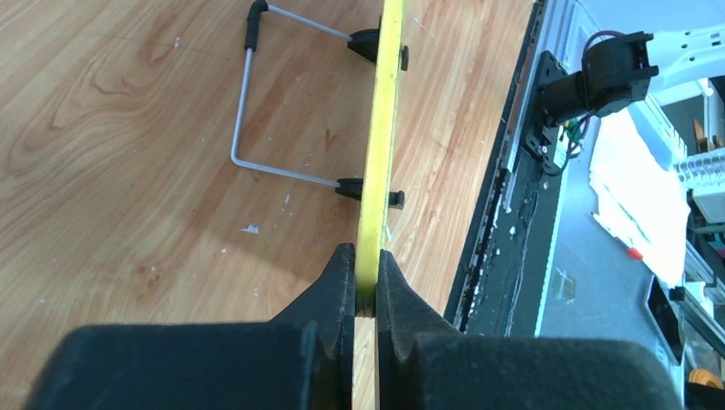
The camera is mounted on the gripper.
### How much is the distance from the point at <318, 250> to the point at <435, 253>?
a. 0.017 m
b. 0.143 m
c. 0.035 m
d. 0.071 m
b.

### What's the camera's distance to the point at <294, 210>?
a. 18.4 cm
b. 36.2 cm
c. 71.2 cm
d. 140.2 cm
b.

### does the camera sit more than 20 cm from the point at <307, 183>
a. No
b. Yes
b.

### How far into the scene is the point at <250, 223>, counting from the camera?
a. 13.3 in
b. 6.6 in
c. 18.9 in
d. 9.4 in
a.

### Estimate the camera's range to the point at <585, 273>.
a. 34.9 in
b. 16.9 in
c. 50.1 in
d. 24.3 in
d.

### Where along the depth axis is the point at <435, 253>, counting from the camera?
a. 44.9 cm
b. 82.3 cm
a.

